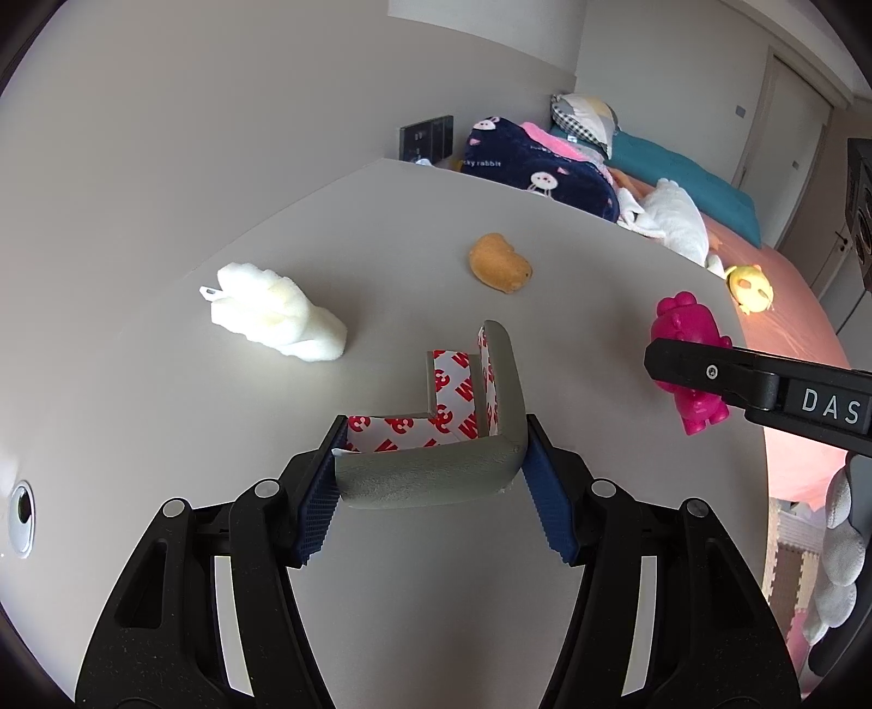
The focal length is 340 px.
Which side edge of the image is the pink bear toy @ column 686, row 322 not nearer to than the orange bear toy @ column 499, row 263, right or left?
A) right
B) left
B) left
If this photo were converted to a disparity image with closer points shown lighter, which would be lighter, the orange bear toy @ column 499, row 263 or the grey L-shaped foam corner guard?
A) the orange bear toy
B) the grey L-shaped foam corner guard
B) the grey L-shaped foam corner guard
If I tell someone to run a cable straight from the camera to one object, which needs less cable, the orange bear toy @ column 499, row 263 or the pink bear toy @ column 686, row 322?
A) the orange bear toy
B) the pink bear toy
B) the pink bear toy
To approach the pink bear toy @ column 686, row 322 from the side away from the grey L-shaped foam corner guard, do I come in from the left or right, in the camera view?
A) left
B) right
B) right
